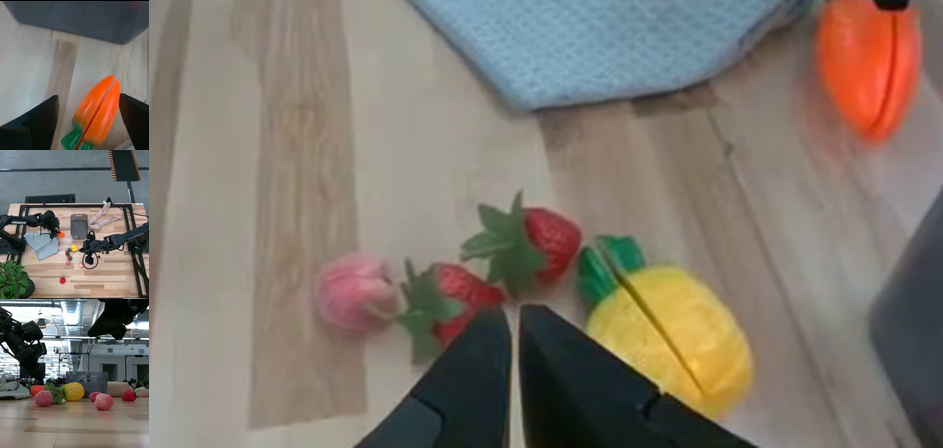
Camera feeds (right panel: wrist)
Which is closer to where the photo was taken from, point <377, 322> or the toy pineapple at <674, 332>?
The toy pineapple at <674, 332>
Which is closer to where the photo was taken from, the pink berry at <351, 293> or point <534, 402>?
Point <534, 402>
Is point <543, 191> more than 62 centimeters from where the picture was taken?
No
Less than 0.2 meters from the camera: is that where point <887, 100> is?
No
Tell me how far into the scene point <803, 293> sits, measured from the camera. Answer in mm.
Around 280 millimeters
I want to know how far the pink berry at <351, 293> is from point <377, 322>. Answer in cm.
Around 1.8 centimeters
